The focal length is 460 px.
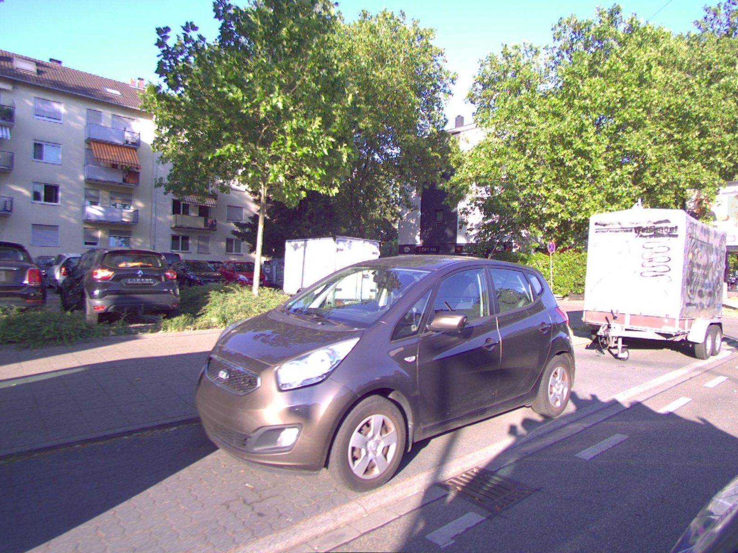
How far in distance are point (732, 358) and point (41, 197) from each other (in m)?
41.9

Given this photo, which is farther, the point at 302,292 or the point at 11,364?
the point at 11,364

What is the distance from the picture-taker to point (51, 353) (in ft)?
20.6

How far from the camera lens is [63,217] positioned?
31.7 meters

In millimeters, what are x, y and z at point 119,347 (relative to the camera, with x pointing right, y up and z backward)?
(-3766, -1030, -6829)

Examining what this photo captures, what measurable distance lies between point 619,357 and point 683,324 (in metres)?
1.14

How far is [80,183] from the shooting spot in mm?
32241

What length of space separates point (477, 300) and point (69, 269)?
31.1ft

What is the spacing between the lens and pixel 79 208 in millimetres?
32276

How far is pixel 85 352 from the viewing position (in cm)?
633

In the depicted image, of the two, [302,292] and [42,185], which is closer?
[302,292]

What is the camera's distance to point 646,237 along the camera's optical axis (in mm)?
8331

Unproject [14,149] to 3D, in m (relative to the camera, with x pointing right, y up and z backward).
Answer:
(-23.42, 8.10, -29.66)

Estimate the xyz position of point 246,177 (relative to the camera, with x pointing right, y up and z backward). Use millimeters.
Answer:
(-2974, 2304, -10969)

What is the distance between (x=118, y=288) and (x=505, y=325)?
7.38 meters

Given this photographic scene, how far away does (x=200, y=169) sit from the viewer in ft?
96.3

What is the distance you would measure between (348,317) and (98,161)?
36.5m

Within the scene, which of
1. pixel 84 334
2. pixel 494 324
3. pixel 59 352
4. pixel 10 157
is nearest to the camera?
pixel 494 324

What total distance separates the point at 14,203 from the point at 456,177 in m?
28.7

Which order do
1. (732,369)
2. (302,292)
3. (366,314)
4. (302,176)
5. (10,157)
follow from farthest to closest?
(10,157) > (302,176) > (732,369) > (302,292) > (366,314)

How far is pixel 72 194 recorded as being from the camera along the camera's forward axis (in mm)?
31928

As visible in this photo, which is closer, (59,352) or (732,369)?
(59,352)

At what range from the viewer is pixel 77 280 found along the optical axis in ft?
30.4
